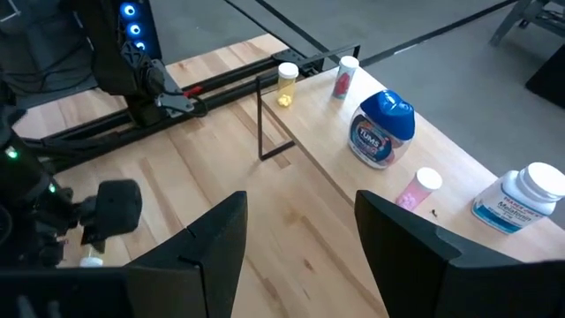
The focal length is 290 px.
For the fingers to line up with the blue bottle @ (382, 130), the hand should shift ten centimetres right.
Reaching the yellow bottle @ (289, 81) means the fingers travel zero centimetres left, one centimetre up and thirty-one centimetres forward.
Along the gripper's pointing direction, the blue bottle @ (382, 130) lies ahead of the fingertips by twenty-two centimetres.
